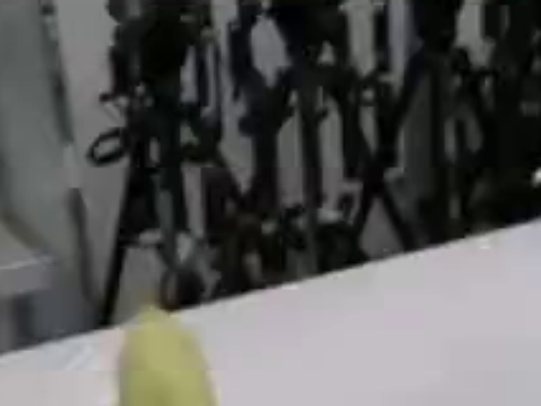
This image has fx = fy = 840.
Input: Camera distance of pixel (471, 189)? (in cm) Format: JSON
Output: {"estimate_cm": 148.8}
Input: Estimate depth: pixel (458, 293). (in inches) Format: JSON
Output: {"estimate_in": 25.3}
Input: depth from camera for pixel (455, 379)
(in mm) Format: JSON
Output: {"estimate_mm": 500}
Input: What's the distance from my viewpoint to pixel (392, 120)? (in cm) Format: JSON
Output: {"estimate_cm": 161.6}
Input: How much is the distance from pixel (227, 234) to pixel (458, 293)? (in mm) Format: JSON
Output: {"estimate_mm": 590}
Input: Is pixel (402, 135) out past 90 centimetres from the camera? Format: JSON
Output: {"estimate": true}
